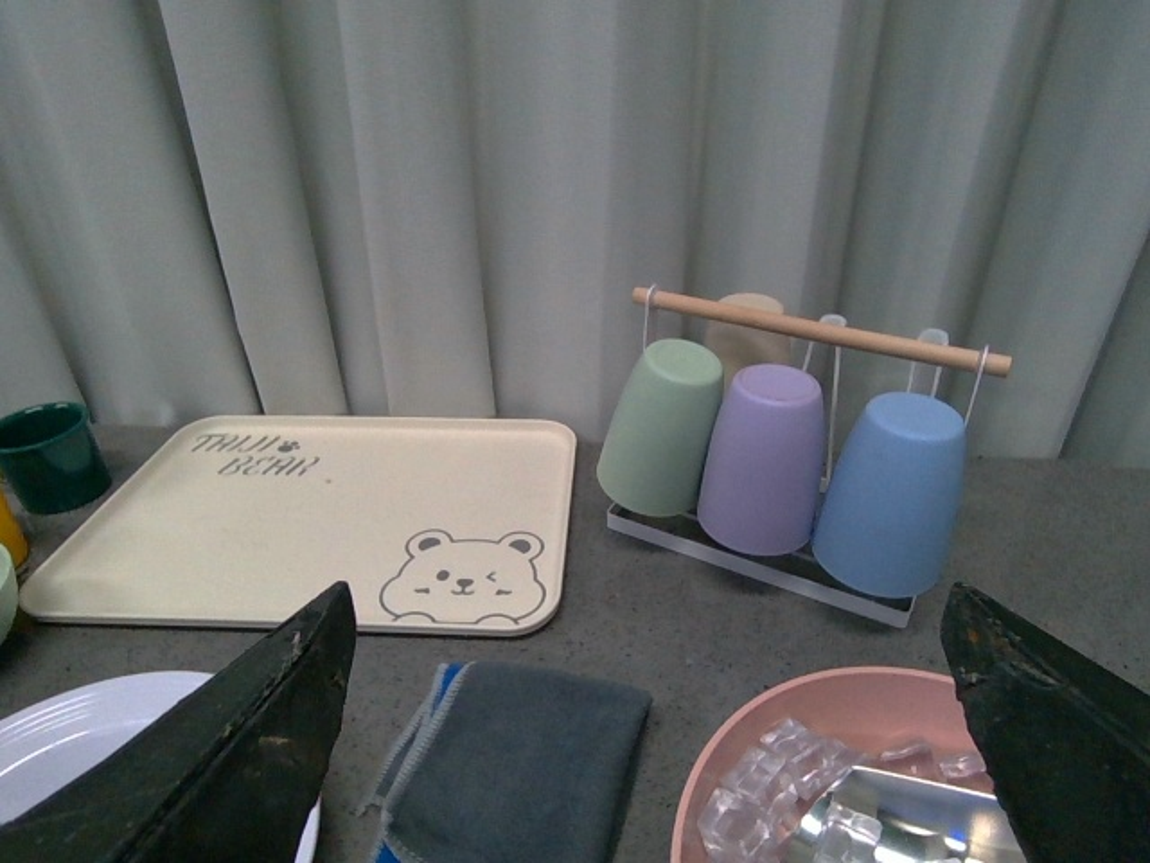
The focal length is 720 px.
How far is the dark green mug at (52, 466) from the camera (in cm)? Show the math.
Real size ≈ 9.7 cm
Edges: (31, 406), (68, 509)
Size in the image = √((68 - 31)² + (509 - 406)²) = 109 px
Depth = focal length · real size / size in the image = 720 · 9.7 / 109 = 64.1 cm
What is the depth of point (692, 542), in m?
0.531
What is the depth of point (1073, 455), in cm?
67.5
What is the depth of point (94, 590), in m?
0.516
